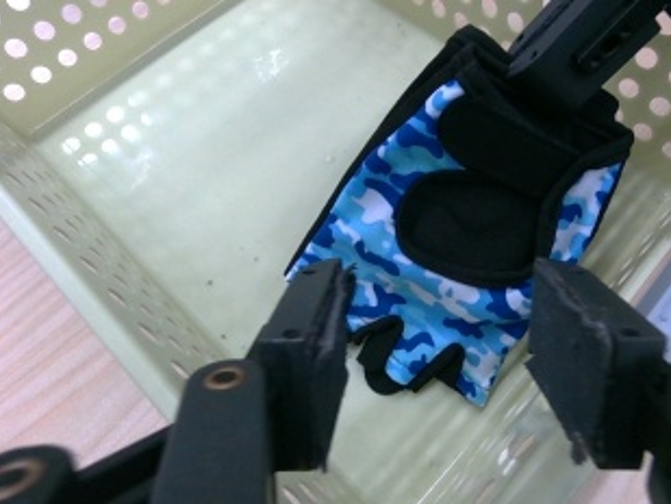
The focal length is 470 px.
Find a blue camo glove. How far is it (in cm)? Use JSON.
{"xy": [474, 192], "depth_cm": 16.3}
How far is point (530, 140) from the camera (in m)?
0.148
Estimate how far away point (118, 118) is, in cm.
25.0
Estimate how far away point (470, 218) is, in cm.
16.5
